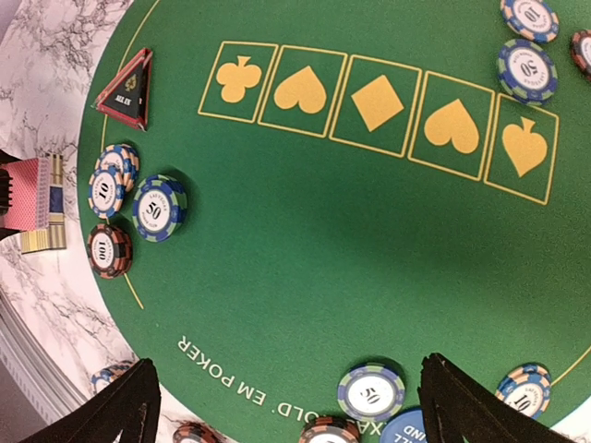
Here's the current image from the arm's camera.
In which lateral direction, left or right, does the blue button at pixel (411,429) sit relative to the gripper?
Right

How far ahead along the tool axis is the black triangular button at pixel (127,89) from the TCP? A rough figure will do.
~17 cm

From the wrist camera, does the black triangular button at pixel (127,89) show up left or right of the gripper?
Left

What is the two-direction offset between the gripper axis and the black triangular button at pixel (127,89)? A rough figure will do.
12 cm to the left, 8 cm up

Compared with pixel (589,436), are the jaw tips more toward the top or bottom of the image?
Top

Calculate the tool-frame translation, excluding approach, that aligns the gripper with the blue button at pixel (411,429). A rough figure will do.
7 cm to the right, 10 cm down

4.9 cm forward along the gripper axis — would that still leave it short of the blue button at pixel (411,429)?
Nope

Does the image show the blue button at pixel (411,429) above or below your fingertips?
Below

